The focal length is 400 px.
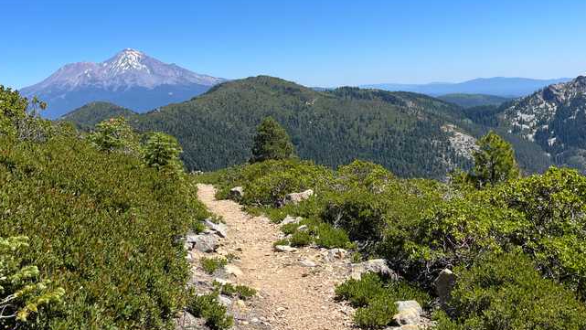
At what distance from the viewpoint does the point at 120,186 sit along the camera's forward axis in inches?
437

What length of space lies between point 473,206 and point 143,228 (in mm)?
9119

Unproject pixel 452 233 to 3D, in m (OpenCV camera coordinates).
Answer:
(4.27, 1.83, 10.88)

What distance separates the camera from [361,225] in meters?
16.0

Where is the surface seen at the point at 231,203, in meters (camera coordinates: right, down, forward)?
(-3.84, 2.40, 25.16)

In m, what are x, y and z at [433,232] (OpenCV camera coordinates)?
(4.04, 1.94, 11.69)

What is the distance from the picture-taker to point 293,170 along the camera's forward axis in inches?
1038

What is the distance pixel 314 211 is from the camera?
60.9ft

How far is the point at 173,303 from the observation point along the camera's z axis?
700cm

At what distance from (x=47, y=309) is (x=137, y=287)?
65.9 inches

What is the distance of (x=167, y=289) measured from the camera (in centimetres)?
717

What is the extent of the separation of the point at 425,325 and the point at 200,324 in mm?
5068

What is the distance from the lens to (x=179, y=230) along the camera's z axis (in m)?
10.6

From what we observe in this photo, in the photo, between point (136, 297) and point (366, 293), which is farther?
point (366, 293)

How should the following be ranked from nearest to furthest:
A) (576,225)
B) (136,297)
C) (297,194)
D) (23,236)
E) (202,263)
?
1. (23,236)
2. (136,297)
3. (576,225)
4. (202,263)
5. (297,194)

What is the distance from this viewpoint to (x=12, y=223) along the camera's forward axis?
598 centimetres

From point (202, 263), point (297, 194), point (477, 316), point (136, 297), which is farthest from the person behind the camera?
point (297, 194)

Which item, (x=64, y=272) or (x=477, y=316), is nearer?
(x=64, y=272)

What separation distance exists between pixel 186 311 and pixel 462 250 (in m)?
7.28

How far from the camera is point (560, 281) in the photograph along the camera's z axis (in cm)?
963

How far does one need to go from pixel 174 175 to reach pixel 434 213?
938 centimetres

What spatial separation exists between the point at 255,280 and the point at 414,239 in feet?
16.5

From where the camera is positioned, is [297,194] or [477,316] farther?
[297,194]
